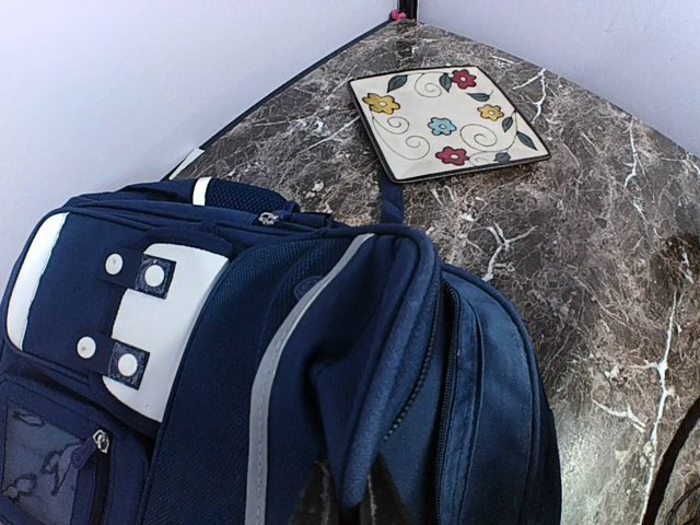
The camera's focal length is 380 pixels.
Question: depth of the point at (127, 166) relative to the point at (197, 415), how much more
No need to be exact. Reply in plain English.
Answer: I'd say 0.24 metres.

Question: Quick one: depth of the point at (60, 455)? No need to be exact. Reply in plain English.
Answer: The camera is 0.17 metres from the point at (60, 455).

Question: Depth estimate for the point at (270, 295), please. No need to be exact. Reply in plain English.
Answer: Around 0.18 metres.

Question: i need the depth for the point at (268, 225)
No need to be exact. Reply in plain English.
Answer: Approximately 0.24 metres.

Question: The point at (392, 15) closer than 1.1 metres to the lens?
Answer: yes

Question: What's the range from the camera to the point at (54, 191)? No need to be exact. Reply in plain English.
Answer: About 0.33 metres.

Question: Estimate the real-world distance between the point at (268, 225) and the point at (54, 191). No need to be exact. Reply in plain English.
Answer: I get 0.30 metres.

